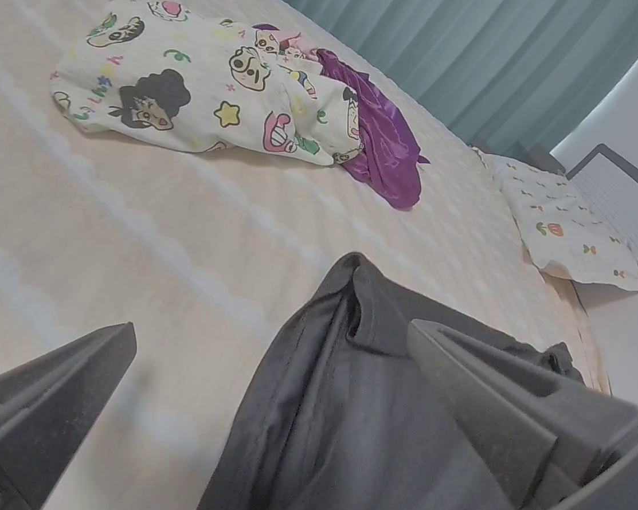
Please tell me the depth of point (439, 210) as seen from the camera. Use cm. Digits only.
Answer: 47.6
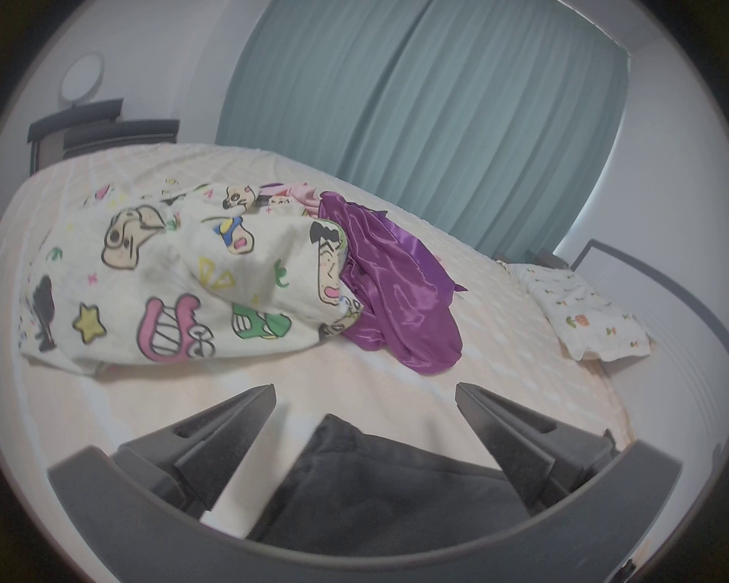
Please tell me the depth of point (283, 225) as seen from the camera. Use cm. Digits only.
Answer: 12.6
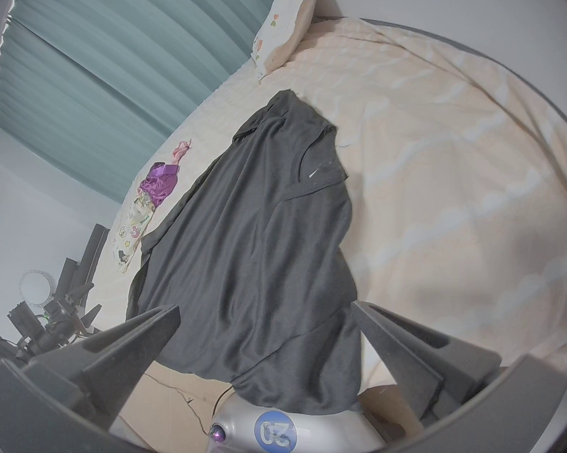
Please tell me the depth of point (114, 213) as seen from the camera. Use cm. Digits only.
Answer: 220.1
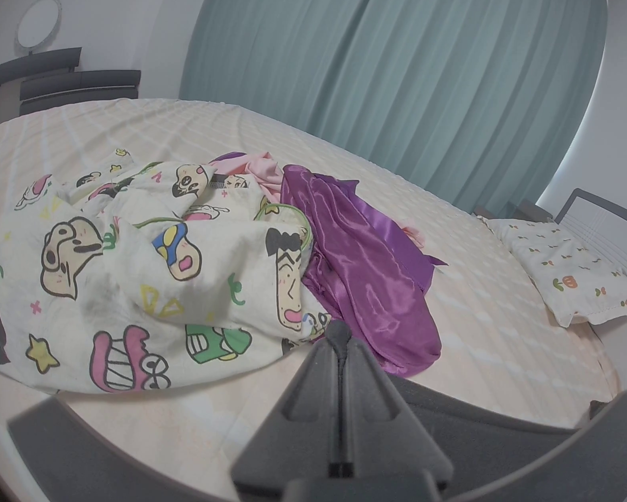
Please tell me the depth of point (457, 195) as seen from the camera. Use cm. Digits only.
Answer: 109.7
